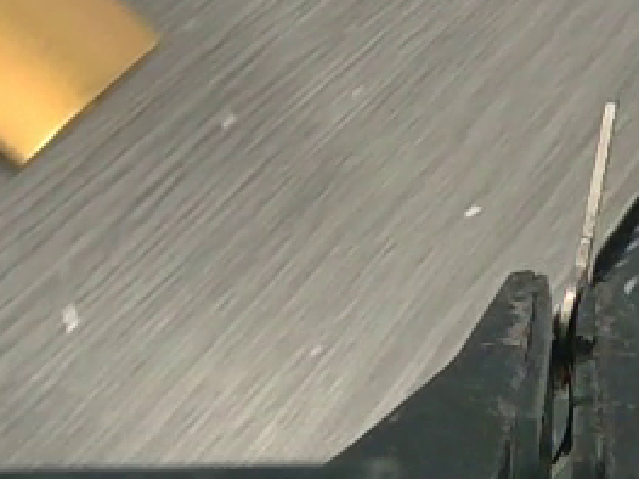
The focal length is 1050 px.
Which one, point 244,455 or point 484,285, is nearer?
point 244,455

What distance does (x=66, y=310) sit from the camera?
31.0cm

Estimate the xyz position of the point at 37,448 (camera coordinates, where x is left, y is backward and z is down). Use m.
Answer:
(0.070, -0.298, 0.053)

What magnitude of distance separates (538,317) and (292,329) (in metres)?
0.221

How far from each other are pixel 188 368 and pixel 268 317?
29 millimetres

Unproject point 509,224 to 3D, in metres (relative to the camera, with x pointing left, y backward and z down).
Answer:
(-0.070, -0.383, -0.005)

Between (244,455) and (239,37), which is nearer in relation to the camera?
(244,455)

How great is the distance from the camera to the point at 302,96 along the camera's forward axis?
361 millimetres

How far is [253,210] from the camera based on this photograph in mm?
342

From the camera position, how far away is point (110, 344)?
1.026ft

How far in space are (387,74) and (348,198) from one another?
2.06 inches

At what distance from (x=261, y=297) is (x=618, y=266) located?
0.147 meters

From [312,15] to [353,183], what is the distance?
6.2 centimetres

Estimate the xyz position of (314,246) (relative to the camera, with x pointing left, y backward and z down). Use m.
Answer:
(0.000, -0.346, 0.002)

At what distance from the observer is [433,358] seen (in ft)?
1.158

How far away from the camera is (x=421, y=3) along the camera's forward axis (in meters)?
0.394

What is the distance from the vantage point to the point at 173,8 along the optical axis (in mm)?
350

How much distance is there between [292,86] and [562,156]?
0.369 ft

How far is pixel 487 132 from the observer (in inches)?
15.38

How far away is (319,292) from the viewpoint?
1.124 feet
